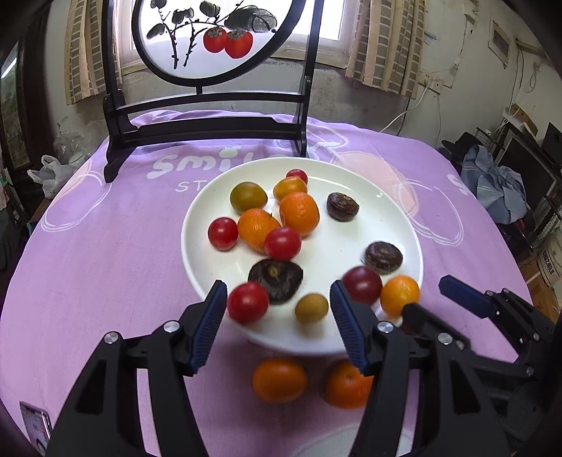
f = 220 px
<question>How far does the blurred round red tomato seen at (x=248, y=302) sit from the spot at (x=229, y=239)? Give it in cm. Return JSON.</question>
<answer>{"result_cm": 7.7}</answer>
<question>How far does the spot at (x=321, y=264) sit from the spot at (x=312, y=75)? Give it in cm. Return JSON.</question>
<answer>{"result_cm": 27.8}</answer>
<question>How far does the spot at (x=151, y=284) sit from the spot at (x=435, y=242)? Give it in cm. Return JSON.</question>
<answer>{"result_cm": 36.1}</answer>
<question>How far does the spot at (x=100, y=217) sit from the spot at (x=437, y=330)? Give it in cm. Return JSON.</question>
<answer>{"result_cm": 37.4}</answer>
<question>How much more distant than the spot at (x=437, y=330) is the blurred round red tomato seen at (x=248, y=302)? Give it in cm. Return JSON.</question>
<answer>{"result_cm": 5.4}</answer>
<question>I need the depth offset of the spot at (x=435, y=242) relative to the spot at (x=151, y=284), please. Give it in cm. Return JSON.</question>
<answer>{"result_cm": 6.7}</answer>
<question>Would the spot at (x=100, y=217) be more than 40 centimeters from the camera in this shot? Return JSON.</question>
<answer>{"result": false}</answer>
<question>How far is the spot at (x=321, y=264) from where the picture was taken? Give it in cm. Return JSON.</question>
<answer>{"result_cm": 21.8}</answer>
